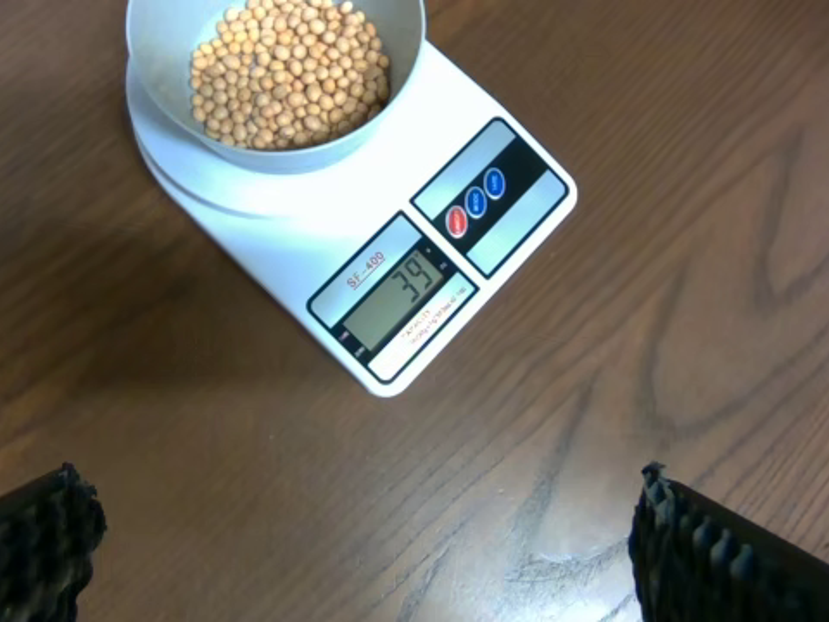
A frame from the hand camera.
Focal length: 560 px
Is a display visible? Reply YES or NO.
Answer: YES.
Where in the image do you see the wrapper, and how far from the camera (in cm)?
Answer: No wrapper in view, so I can't say.
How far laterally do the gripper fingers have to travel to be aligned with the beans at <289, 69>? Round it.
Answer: Just about 4 cm to the left.
